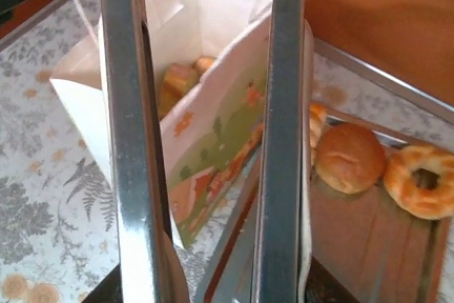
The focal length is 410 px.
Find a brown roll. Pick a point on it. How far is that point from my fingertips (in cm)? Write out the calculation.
Where the fingertips would meet: pixel (216, 271), depth ≈ 9.6 cm
Brown roll: pixel (349, 152), depth ≈ 53.0 cm
Ahead = object depth - fingertip depth = 53.0 - 9.6 = 43.4 cm
Right of the fingertips ≈ 18.2 cm
Down from the fingertips ≈ -0.9 cm
Distance = sqrt(ahead^2 + right^2 + down^2) = sqrt(43.4^2 + 18.2^2 + (-0.9)^2) = 47.1 cm
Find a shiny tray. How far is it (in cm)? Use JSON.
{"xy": [385, 254], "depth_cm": 50.8}
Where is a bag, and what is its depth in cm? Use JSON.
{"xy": [204, 1], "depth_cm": 45.2}
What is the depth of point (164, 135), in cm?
31.4
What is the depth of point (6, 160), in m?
0.597
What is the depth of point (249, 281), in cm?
49.9
